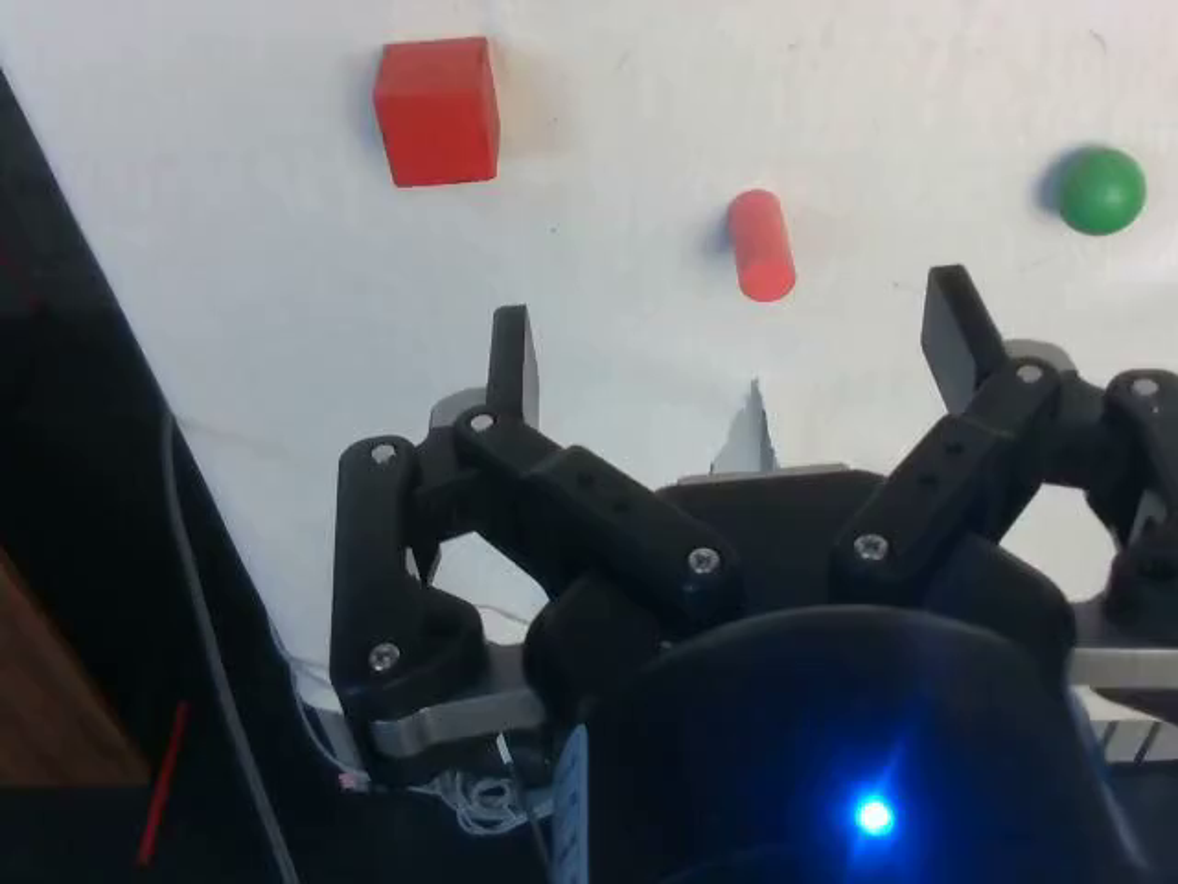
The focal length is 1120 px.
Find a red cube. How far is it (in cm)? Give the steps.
Position in the image: (435, 87)
Opposite edges: (430, 40), (442, 184)
Size in pixels = sqrt((442 - 430)**2 + (184 - 40)**2) = 144 px
Actual size ~ 6.6 cm
Distance = focal length * actual size / size in pixels = 1120 * 6.6 / 144 = 51.3 cm
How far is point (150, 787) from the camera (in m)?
1.292
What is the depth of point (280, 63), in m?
0.554
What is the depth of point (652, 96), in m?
0.565
